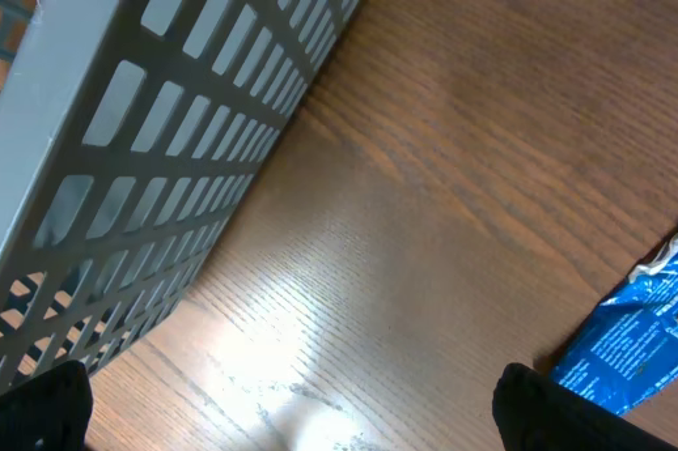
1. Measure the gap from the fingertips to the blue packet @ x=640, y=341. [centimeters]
29.3
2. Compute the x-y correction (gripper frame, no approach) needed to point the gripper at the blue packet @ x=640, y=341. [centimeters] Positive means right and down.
[22.9, 11.1]
